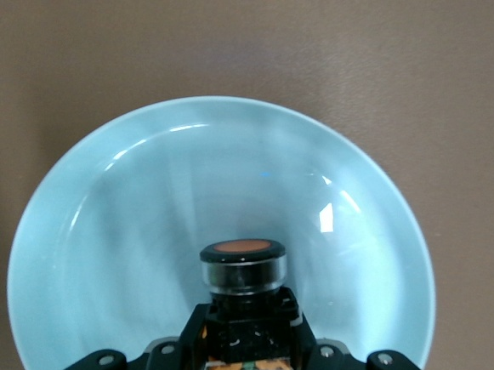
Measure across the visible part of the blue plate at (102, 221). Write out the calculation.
True span: about 17.1 cm
Edge pixels: (14, 244), (417, 226)
Span in the image = sqrt((417 - 14)^2 + (244 - 226)^2) = 403 px
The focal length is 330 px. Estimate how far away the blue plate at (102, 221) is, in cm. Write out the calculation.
Depth = focal length * true span / span in the image = 330 * 17.1 / 403 = 14.0 cm
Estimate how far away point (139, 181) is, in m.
0.143
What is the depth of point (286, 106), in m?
0.142
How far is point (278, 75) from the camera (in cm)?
14.0
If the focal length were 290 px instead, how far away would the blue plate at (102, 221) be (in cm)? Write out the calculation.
Depth = focal length * true span / span in the image = 290 * 17.1 / 403 = 12.3 cm
